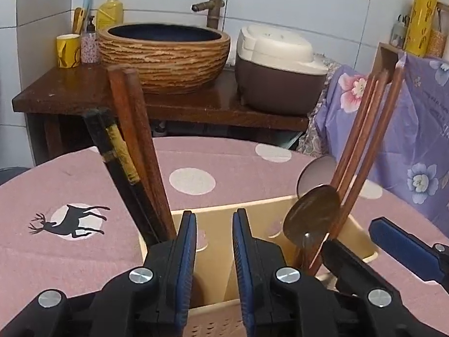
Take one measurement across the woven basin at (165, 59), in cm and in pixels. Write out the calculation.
Real size ≈ 34.2 cm
Opposite edges: (99, 58), (227, 58)
Size in the image = 227 - 99 = 128 px
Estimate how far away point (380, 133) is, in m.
0.185
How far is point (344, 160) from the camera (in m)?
0.203
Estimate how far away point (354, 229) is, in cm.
18.6
